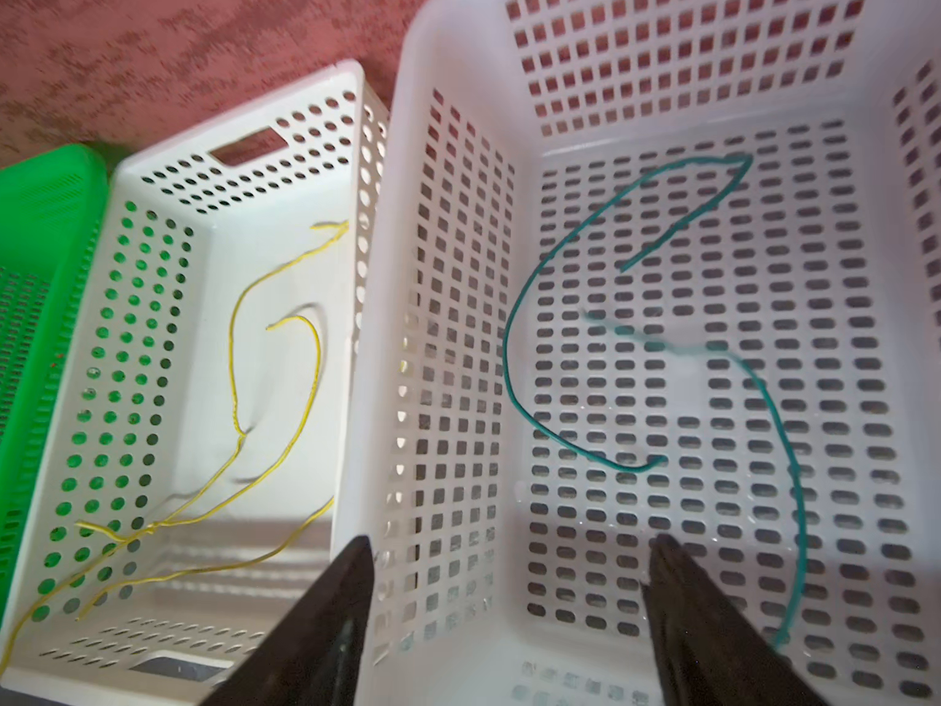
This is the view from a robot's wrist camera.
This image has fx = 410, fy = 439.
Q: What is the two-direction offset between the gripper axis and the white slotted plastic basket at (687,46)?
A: Right by 96 millimetres; up by 116 millimetres.
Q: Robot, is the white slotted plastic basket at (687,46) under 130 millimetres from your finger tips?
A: No.
